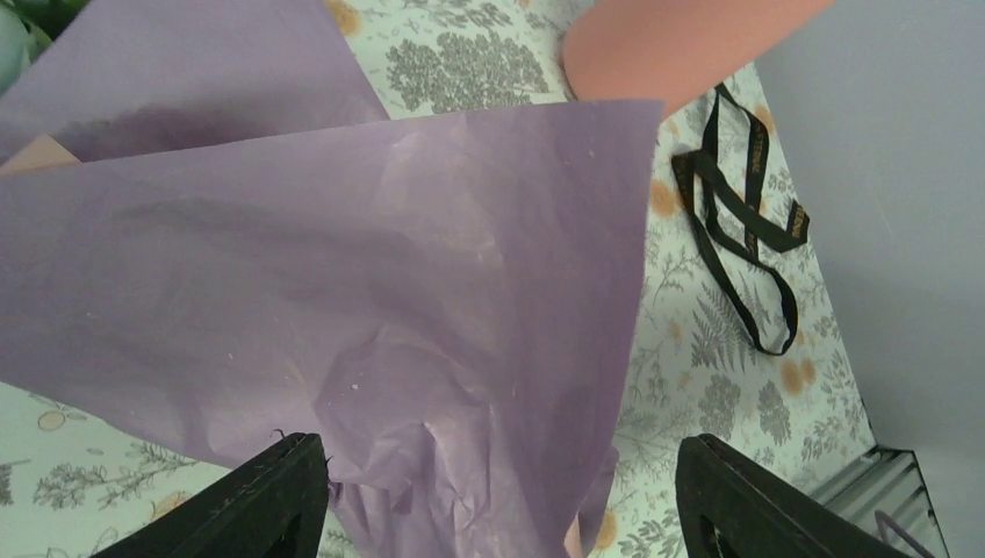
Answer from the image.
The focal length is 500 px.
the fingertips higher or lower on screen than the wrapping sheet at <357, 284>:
lower
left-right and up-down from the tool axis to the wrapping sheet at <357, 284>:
left 0.068m, down 0.031m
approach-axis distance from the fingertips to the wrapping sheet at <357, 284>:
0.140m
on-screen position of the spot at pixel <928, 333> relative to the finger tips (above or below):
above
